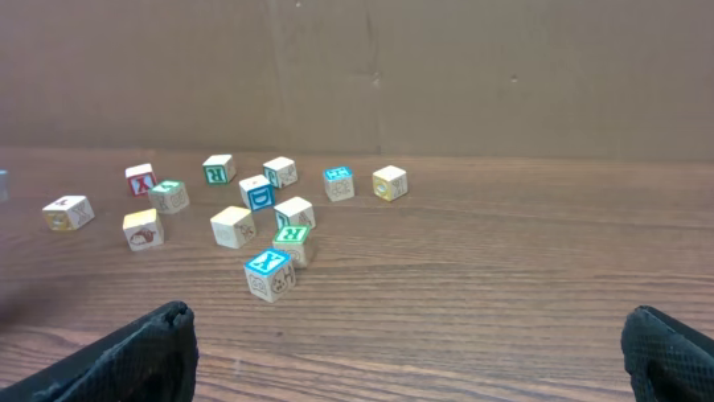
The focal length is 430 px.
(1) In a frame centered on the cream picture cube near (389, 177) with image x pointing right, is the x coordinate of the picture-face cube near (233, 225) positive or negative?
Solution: negative
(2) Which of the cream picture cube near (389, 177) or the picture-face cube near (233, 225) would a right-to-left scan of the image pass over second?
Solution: the picture-face cube
